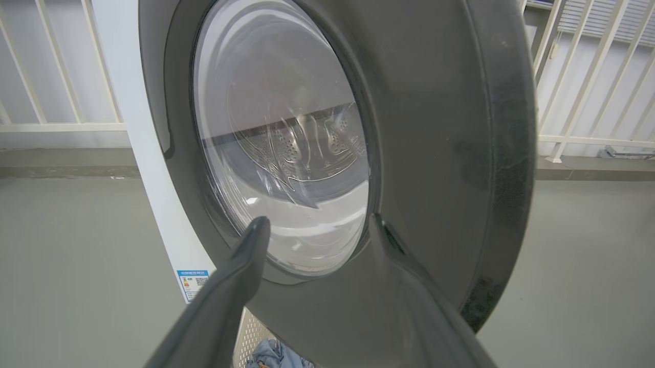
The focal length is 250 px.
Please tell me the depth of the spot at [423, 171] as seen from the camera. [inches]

5.5

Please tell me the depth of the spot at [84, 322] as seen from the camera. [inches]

21.7

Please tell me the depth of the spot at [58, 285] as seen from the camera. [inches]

25.1

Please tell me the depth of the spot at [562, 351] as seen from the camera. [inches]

21.0

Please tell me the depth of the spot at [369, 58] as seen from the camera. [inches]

5.4

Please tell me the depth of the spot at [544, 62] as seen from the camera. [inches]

46.5

